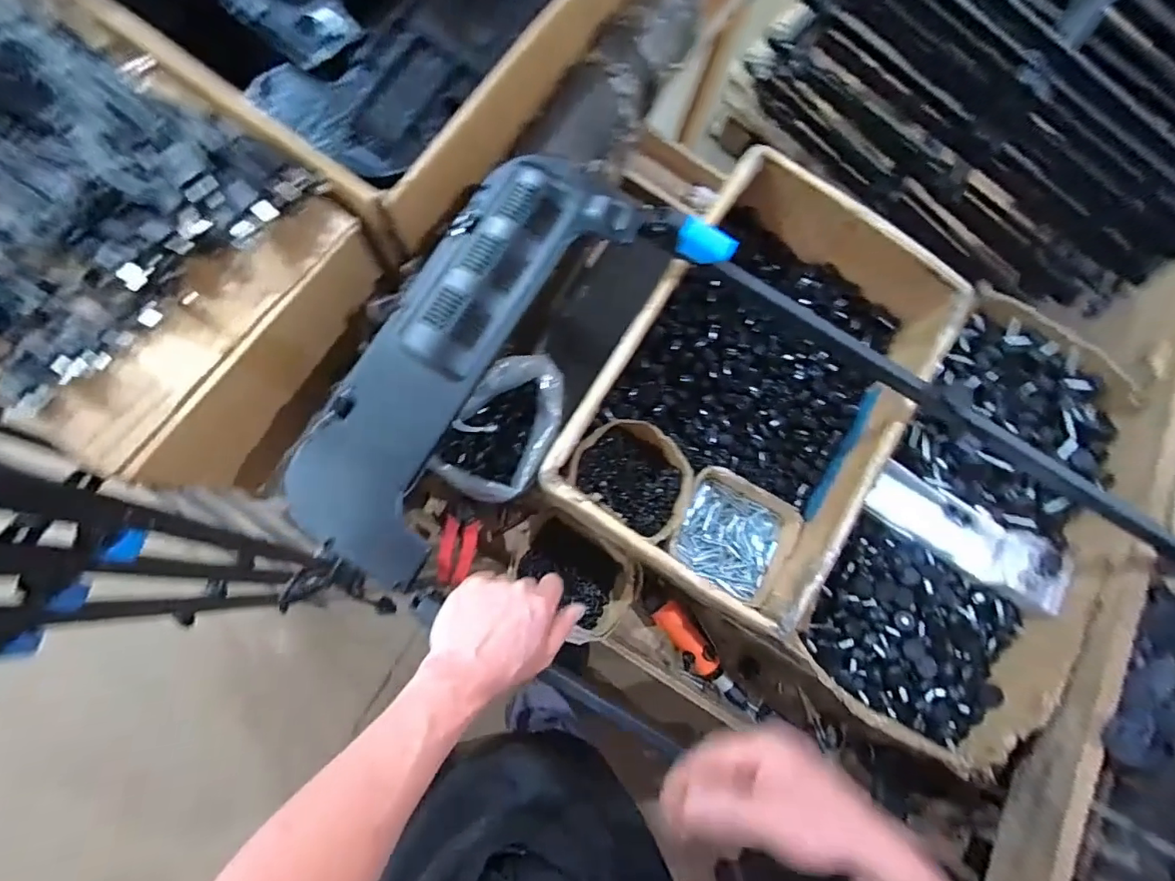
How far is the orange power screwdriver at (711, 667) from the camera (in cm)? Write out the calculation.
Opposite edges: (667, 601), (755, 719)
True size across the line of sight ≈ 21.4 cm
Size in pixels = √((755 − 667)² + (719 − 601)²) = 147 px
Focal length ≈ 530 px
Distance = focal length × true size / size in pixels = 530 × 21.4 / 147 = 77.2 cm
